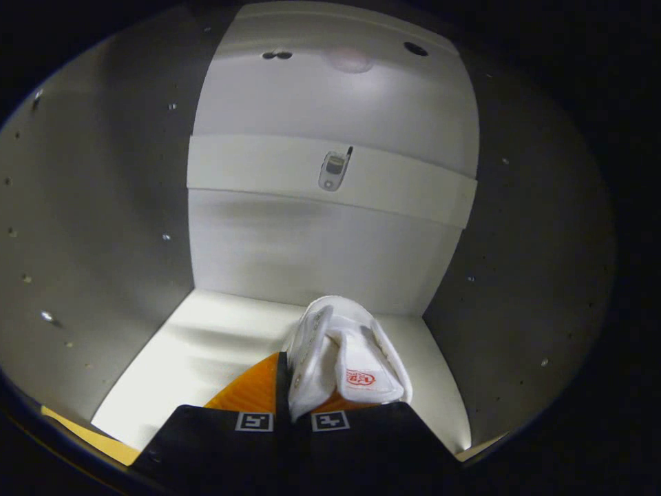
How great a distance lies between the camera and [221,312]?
22.1cm

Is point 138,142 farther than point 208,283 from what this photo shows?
No

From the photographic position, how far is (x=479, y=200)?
21.4 centimetres

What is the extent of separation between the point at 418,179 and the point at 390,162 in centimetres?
3.6

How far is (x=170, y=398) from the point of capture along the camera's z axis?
0.103 meters

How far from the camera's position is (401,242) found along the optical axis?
0.236 metres

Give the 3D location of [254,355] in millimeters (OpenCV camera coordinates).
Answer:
(-67, 114, 179)

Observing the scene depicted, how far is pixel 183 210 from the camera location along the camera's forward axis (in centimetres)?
20.5

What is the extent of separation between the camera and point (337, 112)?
0.176 meters

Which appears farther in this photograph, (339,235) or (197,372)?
(339,235)

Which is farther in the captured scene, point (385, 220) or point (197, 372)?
point (385, 220)

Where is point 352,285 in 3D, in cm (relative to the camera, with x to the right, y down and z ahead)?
(2.6, 4.9, 25.6)

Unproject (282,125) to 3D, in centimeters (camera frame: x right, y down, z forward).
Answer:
(-3.9, -13.1, 17.7)

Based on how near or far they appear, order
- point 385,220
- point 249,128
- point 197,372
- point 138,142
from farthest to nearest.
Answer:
1. point 385,220
2. point 249,128
3. point 197,372
4. point 138,142

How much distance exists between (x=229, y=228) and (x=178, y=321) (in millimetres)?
130

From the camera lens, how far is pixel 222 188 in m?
0.197

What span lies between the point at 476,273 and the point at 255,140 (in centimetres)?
27.2

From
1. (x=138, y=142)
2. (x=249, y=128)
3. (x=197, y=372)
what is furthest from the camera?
(x=249, y=128)

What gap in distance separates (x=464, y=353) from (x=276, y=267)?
0.238 meters

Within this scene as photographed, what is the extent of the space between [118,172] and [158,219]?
0.075 meters

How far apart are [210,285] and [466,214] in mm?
324

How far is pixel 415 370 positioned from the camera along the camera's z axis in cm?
19.1

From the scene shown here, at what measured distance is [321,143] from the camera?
18.6 cm
